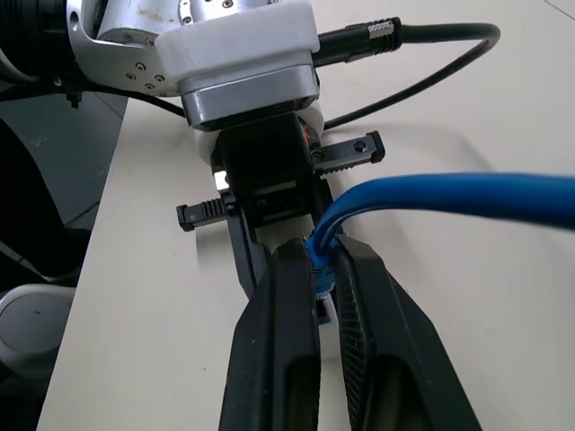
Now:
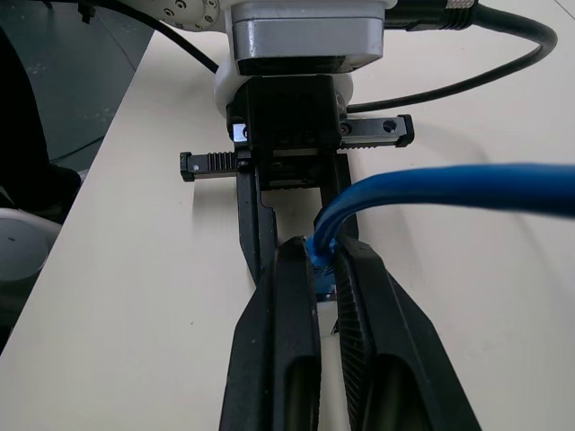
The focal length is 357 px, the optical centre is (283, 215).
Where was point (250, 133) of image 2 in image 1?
[229, 180]
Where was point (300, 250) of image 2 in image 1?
on the gripper
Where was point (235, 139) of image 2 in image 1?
[218, 187]
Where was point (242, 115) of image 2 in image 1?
[221, 164]
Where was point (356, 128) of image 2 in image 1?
[327, 155]
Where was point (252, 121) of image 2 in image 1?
[228, 169]
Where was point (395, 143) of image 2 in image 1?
[370, 159]
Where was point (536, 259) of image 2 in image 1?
[532, 238]
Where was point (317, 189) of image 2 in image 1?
[309, 216]
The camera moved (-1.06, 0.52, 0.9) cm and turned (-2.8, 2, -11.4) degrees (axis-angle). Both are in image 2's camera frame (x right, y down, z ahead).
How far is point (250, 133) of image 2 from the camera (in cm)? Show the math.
In image 1: (229, 180)
Lens distortion: small
With the camera's turn undone = (229, 180) rotated by (2.8, -2, 11.4) degrees = (226, 151)
Disparity in x = 226 - 250 = -24 px
Pixels from centre = 226 - 283 = -57 px
Depth = (focal length × move right - pixels from centre × move ahead) / disparity = (357 × (-1.06) - (-57) × 0.9) / (-24) = (-378.42 - (-51.3)) / (-24) = -327.12 / (-24) = 13.6 cm
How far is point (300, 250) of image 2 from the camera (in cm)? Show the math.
In image 1: it moves with the camera, so can't triangulate
Depth ≈ 8.2 cm
